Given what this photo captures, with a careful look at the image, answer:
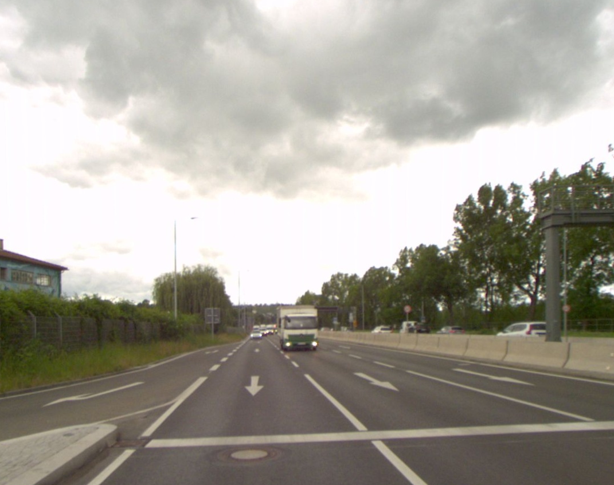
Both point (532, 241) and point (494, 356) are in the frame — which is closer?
point (494, 356)

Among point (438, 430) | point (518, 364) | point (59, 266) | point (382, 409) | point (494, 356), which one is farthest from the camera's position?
point (59, 266)

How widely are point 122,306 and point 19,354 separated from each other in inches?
683

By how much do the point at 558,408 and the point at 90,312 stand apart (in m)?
20.7

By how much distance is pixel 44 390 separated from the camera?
1408 centimetres

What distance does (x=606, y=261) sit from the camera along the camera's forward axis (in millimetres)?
55924

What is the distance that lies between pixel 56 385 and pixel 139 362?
851 centimetres

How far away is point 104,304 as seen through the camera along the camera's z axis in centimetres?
2709

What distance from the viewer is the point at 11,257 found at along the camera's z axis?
154ft

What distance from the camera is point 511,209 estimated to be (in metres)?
71.8

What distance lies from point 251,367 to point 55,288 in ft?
137

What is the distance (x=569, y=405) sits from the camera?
11.5 m

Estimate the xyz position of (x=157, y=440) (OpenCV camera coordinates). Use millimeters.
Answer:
(-2348, 3070, 7551)

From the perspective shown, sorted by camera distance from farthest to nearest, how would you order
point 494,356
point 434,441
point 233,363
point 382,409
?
point 233,363
point 494,356
point 382,409
point 434,441

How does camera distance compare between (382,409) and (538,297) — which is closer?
(382,409)

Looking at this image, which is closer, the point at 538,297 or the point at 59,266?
the point at 59,266

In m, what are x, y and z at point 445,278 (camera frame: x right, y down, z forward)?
(17.68, 5.11, 70.34)

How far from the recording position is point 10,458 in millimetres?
6053

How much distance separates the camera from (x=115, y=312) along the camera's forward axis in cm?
2785

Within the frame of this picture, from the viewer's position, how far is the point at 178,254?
44508mm

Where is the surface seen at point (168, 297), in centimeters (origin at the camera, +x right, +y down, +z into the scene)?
(-2120, 840, 7658)

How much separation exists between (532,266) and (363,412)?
57105mm

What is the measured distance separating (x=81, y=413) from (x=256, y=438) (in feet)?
14.1
